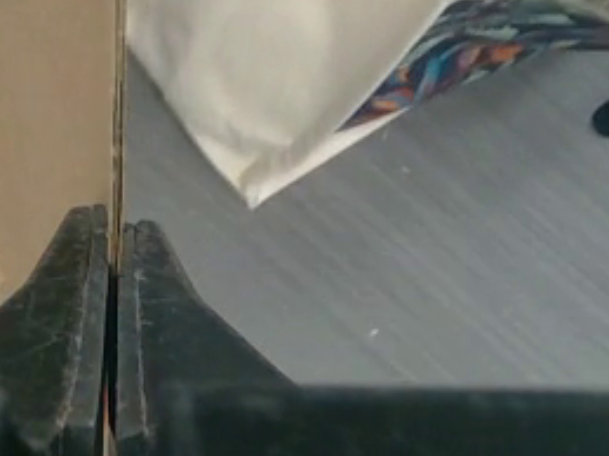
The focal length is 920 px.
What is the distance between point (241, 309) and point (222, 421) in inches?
17.73

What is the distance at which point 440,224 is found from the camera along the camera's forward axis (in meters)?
0.524

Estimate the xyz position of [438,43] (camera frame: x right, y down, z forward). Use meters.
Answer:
(0.057, -0.081, 0.411)

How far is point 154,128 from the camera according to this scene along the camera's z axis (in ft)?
1.604

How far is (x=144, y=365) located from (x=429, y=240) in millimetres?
443

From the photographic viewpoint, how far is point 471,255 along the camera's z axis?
1.724 feet

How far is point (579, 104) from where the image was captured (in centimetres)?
56.5

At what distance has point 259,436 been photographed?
0.114ft

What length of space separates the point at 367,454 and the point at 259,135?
0.422 metres

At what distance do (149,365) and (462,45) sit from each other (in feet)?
1.251

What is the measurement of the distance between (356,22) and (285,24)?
4.4cm

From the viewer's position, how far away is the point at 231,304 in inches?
19.00

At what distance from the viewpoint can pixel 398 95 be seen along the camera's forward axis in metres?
0.477

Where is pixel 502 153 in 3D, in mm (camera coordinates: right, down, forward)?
(109, -43, 544)

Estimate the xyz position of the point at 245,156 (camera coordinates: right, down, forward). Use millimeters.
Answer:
(-30, -37, 475)

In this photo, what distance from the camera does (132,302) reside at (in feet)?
0.332

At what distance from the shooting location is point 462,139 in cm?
53.9

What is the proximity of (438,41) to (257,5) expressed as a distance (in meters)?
0.079
